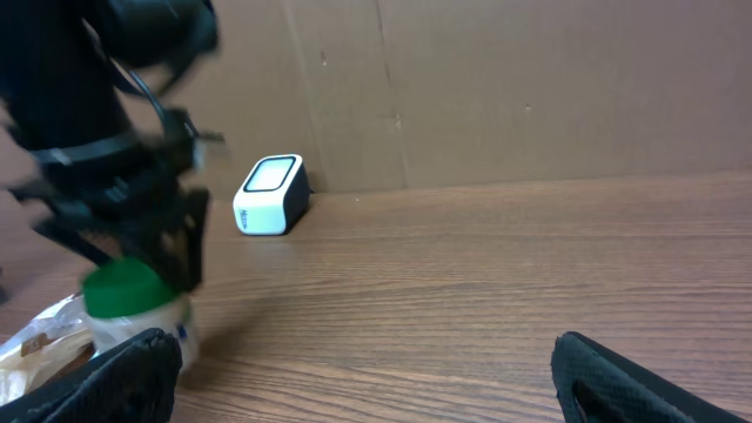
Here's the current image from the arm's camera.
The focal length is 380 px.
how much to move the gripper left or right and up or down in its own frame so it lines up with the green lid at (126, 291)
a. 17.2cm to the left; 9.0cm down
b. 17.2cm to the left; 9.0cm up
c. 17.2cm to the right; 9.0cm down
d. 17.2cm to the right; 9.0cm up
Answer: a
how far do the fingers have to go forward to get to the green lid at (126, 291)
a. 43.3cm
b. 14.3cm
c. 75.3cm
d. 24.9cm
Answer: b
